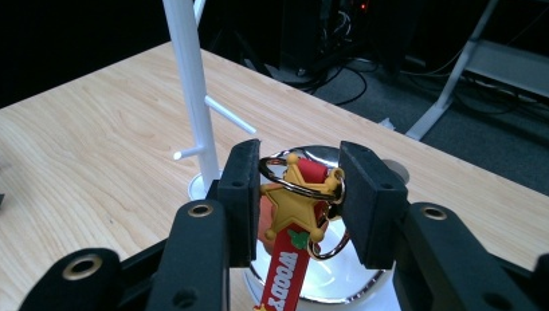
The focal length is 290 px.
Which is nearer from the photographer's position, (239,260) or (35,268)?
(239,260)

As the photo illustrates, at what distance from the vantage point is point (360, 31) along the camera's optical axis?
1790mm

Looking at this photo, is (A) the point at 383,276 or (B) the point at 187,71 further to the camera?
(B) the point at 187,71

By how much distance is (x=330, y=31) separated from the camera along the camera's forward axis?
168.4 centimetres

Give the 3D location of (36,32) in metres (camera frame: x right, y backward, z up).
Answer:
(-0.613, -0.751, 0.317)

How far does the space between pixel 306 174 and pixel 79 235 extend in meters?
0.312

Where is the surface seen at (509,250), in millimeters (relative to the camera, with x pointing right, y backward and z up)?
(246, -302, -99)

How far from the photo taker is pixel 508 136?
1.415 meters

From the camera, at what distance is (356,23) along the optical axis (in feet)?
5.778

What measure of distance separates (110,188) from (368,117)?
1.353 m

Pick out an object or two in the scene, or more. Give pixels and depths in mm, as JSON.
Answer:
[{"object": "keychain", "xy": [291, 216], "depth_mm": 97}]

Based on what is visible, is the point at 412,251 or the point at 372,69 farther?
the point at 372,69

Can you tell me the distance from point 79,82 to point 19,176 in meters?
0.225

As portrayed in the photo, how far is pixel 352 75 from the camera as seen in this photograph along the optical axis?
178.8 centimetres

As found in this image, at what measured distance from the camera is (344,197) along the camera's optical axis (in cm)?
9.6

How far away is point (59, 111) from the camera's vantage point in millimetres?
465

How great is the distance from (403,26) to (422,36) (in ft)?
1.811

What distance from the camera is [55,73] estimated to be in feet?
2.675
